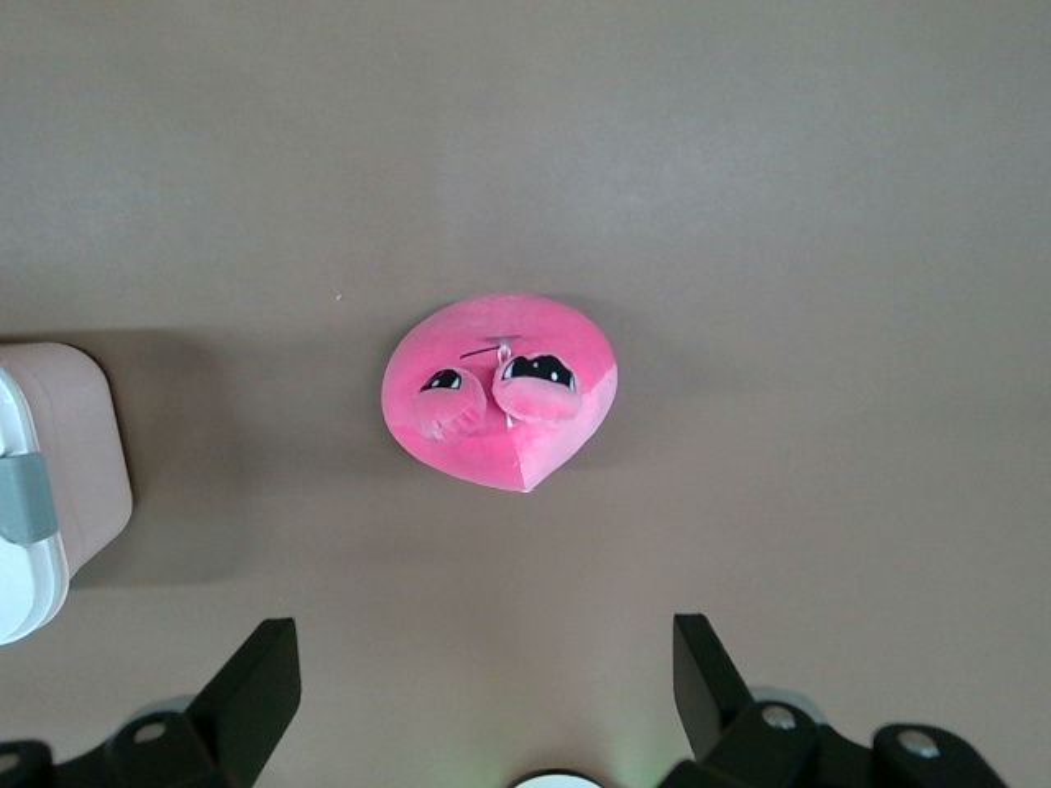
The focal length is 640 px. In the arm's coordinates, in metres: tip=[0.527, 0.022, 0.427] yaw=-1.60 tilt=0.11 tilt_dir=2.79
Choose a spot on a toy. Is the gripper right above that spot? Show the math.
Toy: pixel (501, 384)
Going straight down, the gripper lands at: (521, 406)
Gap right in the picture ≈ -0.013 m
Gap up in the picture ≈ 0.012 m
Picture right, in the arm's axes = (cos(yaw), sin(yaw)) = (cos(-1.60), sin(-1.60)) = (-0.029, -1.000)
Picture up, in the arm's axes = (-sin(yaw), cos(yaw)) = (1.000, -0.029)
Move = gap right × picture right + gap up × picture up = -0.013 × (-0.029, -1.000) + 0.012 × (1.000, -0.029) = (0.012, 0.013) m
Goal = tip + move = (0.527, 0.022) + (0.012, 0.013) = (0.539, 0.035) m
Length of the move = √(0.012² + 0.013²) = 0.018 m
Lined up (within 0.02 m)? 0.018 < 0.02, so yes
